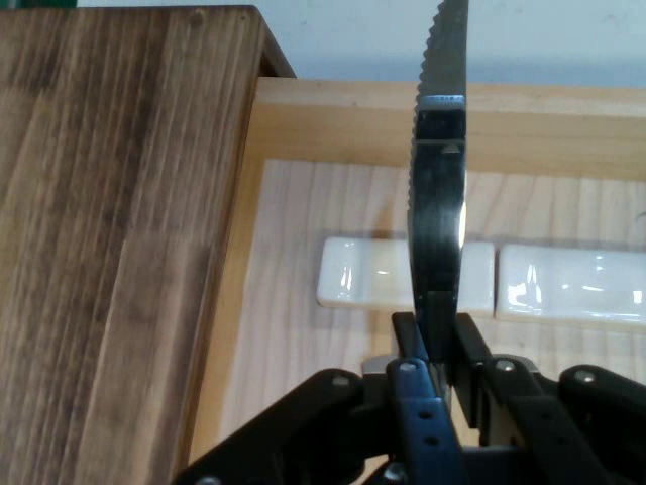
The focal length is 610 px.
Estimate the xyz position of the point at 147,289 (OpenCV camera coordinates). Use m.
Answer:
(-0.092, 0.025, 0.320)

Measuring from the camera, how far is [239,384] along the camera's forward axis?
420 mm

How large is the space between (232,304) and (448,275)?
0.941 ft

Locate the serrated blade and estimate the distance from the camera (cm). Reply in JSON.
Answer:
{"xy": [440, 182], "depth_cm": 16.2}

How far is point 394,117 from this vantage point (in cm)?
34.7

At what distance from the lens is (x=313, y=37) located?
0.474 m

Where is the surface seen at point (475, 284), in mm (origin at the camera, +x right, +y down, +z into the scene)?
(94, 26, 377)

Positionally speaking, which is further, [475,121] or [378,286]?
[378,286]

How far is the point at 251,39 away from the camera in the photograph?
34.3cm

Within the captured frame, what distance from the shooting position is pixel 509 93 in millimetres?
327

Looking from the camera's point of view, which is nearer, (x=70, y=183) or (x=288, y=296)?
(x=70, y=183)

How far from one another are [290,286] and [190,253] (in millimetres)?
122

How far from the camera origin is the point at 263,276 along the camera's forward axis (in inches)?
17.13

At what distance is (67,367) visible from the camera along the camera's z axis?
0.321 m

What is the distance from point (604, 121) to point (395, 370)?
24.2cm

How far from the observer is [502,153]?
0.377m

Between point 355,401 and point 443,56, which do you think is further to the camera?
point 443,56

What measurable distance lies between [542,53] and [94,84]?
0.295m
